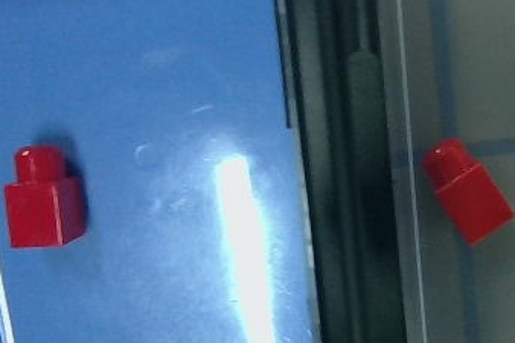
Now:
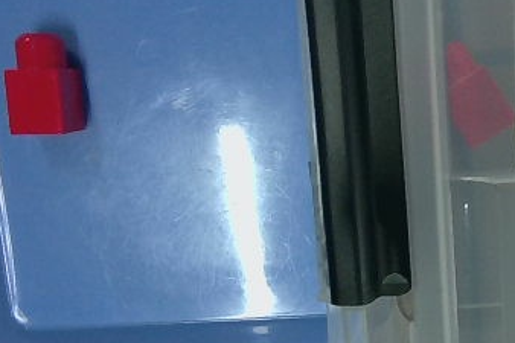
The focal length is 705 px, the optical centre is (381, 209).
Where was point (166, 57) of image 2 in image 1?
[164, 160]
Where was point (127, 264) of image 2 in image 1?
out of view
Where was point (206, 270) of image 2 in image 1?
out of view
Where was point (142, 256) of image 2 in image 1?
out of view
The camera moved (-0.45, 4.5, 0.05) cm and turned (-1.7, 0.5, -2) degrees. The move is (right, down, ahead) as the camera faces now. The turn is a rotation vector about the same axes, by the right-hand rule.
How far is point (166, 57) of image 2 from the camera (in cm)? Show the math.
Same point in image 1: (164, 160)
Lens distortion: small
Corrected for the turn = (164, 160) rotated by (1.7, -0.5, 2) degrees = (159, 131)
Shift in y = 131 - 57 = 74 px
Pixels from centre = 131 - 209 = -78 px
Depth = (focal length * move down - pixels from centre * move ahead) / shift = (705 * 4.5 - (-78) * 0.05) / 74 = (3172.5 - (-3.9)) / 74 = 3176.4 / 74 = 42.9 cm
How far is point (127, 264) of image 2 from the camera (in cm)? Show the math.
Same point in image 1: out of view, so can't triangulate
Depth: about 45.1 cm
